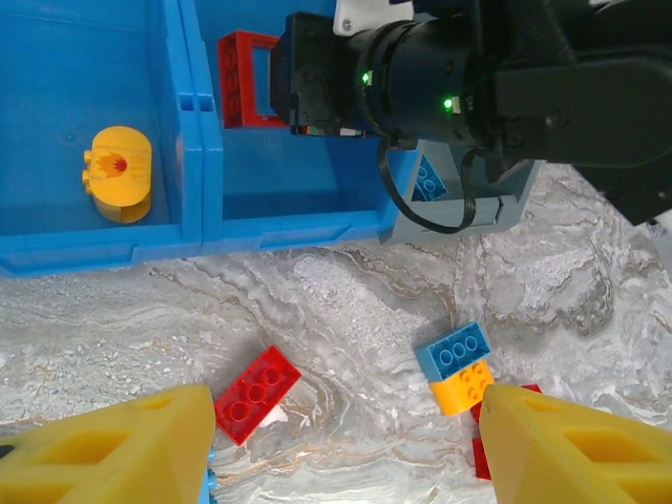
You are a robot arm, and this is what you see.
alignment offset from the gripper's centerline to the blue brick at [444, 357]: Right 9 centimetres, then down 17 centimetres.
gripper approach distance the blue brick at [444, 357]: 22 centimetres.
